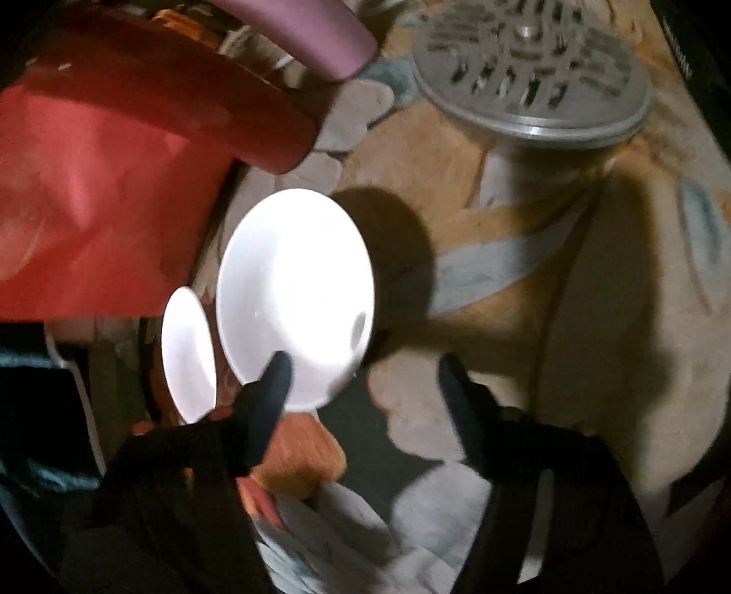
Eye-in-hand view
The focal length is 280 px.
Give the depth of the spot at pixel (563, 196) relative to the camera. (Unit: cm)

10.8 centimetres

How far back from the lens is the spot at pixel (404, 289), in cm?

15.3 centimetres

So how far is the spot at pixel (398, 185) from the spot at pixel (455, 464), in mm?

165 millimetres

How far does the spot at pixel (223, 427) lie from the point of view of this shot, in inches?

2.6 inches

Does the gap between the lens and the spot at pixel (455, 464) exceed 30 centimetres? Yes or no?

No

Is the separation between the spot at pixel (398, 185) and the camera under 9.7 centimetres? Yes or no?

No

